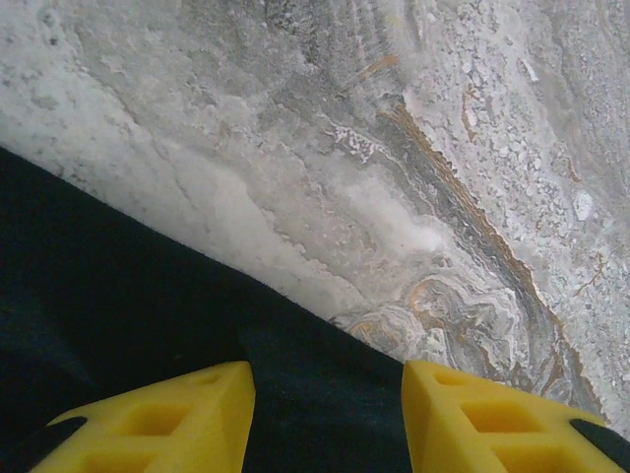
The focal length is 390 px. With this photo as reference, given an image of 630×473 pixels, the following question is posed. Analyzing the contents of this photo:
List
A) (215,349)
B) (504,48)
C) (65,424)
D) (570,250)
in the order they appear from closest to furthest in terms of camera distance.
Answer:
(65,424), (215,349), (504,48), (570,250)

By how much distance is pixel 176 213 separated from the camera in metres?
0.085

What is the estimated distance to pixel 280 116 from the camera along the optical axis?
3.61 inches

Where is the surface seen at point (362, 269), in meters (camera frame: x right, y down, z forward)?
(0.012, 0.009, 0.105)

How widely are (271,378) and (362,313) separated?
3.0 centimetres

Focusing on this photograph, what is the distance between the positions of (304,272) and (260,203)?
0.068ft

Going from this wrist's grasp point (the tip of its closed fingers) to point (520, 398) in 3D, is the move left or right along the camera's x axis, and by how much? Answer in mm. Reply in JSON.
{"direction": "right", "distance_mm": 35}

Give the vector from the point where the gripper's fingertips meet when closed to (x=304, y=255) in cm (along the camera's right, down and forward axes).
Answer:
(-0.5, -3.0, 0.5)

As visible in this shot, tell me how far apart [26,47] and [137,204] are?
0.034 m

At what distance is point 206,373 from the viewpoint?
0.266 ft

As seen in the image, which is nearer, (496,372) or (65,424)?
(65,424)

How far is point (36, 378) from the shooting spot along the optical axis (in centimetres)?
7.4

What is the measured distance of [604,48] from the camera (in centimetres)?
13.5

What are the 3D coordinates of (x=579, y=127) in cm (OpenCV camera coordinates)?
(9.1, -3.9, 13.5)

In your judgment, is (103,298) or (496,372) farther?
(496,372)

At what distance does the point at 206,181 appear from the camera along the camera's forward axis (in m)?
0.087

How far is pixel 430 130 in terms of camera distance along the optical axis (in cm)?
10.9

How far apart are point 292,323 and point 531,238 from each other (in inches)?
3.49

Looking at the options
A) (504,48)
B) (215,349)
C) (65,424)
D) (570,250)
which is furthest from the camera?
(570,250)

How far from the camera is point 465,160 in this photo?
4.55 inches

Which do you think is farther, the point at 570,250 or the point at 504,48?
the point at 570,250

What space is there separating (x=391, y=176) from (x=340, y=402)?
6.2cm

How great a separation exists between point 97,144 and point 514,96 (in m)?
0.118

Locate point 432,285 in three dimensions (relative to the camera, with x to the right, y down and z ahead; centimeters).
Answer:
(3.4, 1.4, 11.6)

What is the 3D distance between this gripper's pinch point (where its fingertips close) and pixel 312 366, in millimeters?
6

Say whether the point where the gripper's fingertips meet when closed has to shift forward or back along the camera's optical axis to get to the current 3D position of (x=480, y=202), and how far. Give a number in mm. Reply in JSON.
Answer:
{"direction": "forward", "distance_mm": 27}

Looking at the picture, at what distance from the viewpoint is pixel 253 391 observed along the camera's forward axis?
94 millimetres
